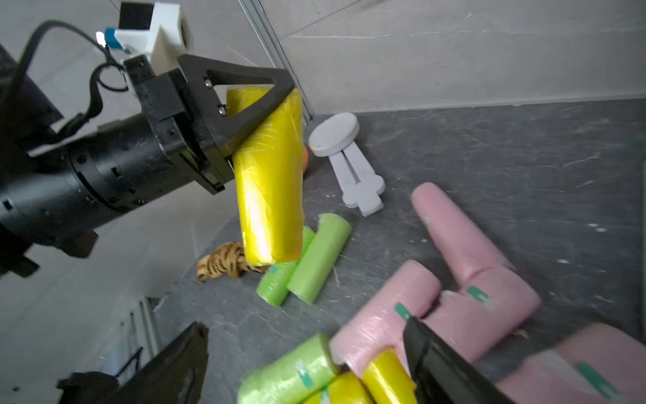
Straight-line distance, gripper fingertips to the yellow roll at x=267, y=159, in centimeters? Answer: 10.1 centimeters
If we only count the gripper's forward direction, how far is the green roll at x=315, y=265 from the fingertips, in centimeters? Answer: 20.9 centimeters
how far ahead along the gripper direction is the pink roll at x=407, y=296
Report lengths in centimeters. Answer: 12.1 centimeters
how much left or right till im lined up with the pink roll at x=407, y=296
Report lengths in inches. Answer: Right by 4.2 inches
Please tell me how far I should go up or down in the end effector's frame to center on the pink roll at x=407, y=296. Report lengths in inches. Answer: Down by 4.5 inches
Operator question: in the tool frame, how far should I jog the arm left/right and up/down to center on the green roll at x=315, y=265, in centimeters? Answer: Right by 0.4 centimeters; down by 14.9 centimeters
